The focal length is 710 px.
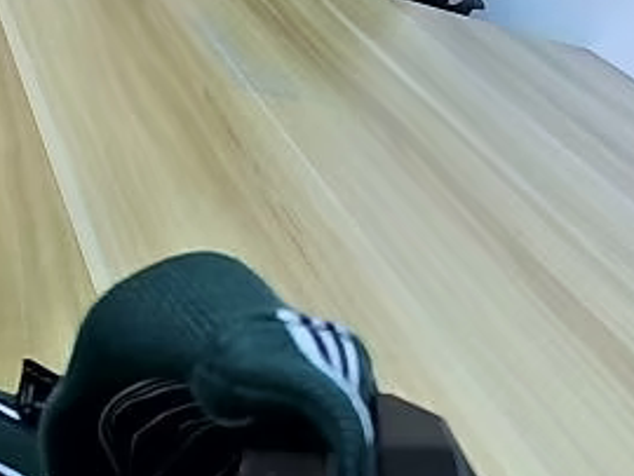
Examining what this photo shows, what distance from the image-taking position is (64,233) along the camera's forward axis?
32.8cm

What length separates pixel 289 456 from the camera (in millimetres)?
72

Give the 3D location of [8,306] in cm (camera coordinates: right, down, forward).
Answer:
(-11.7, 2.7, 27.7)

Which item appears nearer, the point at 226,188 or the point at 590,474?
the point at 590,474

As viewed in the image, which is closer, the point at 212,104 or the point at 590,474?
the point at 590,474

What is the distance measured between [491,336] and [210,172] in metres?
0.181

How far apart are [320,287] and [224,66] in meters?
0.262

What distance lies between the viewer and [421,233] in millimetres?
430

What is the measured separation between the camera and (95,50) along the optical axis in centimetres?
50.3

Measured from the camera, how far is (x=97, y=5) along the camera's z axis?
0.569 meters

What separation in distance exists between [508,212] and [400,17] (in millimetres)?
429

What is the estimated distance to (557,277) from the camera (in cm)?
43.5

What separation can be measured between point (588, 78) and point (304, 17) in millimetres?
383

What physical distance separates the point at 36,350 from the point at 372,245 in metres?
0.196

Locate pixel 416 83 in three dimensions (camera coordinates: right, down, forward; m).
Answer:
(0.092, -0.138, 0.673)

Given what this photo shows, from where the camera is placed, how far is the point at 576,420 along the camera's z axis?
12.41 inches

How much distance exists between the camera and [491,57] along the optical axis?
83.1 centimetres

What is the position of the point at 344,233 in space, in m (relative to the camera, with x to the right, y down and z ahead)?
(0.015, -0.002, 0.403)

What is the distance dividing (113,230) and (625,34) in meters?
0.859

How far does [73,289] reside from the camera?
0.296 meters
